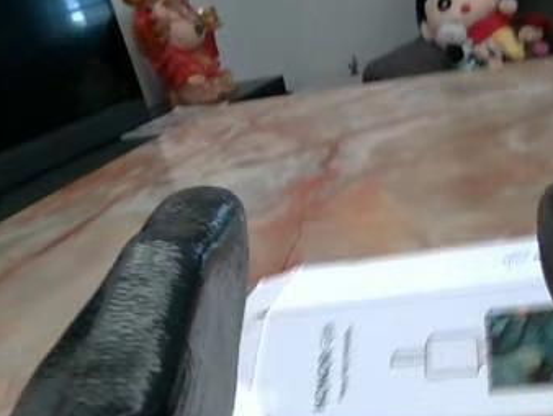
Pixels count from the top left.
### For my depth test, please say which of the point at (332, 241) and the point at (7, 302) is the farther object.
the point at (7, 302)

### For my depth test, please say which of the point at (161, 179) and the point at (462, 402) is the farther object.
the point at (161, 179)

### For my depth test, please say which of the point at (494, 213) and the point at (455, 310) is the farther object.
the point at (494, 213)

### Please report the distance between the lens and the point at (414, 108). Roughly is fine.
75 cm

